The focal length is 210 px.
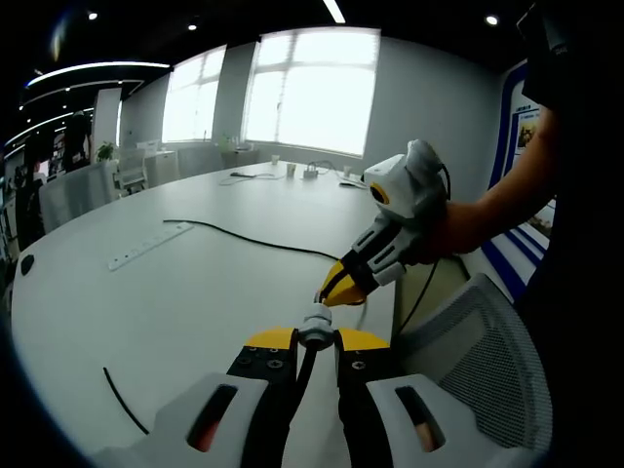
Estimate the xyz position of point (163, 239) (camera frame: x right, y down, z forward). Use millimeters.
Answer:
(-420, 7, 458)

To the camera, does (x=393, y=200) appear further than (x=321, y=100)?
No

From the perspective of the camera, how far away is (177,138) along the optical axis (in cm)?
328.5

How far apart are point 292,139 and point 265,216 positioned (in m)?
2.253

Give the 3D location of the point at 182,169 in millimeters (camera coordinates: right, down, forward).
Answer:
(-1283, -655, 1623)

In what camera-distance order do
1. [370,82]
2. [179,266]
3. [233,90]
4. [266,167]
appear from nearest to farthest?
[179,266], [266,167], [370,82], [233,90]

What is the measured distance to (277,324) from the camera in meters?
0.308

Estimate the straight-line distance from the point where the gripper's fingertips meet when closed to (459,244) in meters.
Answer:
0.187

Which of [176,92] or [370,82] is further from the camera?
[176,92]

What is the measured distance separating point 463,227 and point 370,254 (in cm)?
11.7

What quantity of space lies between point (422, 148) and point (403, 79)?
2.464 metres

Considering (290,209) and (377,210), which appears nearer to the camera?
(290,209)

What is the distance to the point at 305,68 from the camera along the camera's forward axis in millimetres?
2079

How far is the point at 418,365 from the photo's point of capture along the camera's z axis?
0.262m

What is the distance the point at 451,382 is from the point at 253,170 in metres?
1.609

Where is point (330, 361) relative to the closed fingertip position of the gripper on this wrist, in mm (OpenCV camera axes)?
(18, 121, 144)

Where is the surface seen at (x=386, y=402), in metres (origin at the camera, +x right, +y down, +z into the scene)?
(0.023, 0.053, 0.047)

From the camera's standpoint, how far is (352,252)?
0.252 meters

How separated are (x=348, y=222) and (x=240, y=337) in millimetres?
577

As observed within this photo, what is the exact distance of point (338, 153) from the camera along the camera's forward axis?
7.751 feet

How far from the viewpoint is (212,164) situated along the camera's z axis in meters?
1.876

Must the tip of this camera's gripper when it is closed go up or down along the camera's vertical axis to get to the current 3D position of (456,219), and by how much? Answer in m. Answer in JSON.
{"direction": "up", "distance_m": 0.077}

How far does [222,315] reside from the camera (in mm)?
300

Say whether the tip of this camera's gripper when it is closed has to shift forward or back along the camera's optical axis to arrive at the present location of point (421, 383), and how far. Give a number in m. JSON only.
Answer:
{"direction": "back", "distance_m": 0.064}

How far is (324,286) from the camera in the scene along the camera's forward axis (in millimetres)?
245

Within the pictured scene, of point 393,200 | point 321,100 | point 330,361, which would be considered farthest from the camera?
point 321,100

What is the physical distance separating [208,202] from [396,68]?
2.445 meters
